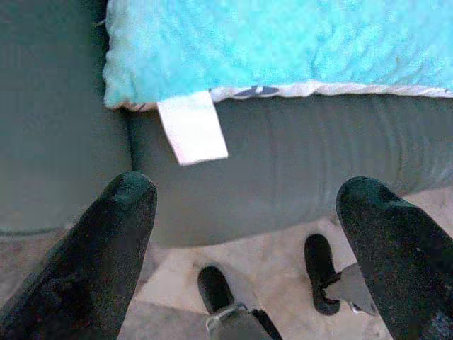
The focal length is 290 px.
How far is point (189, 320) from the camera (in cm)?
65.3
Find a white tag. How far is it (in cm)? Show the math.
Pixel: (189, 118)
Opposite edges: (182, 96), (201, 161)
Size in pixels = √((201 - 182)² + (161 - 96)²) = 68 px
Real size ≈ 6.1 cm
Depth = focal length · real size / size in pixels = 290 · 6.1 / 68 = 26.0 cm
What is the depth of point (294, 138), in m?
0.299
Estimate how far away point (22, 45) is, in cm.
18.7
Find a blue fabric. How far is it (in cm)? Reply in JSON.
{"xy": [175, 47], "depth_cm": 21.6}
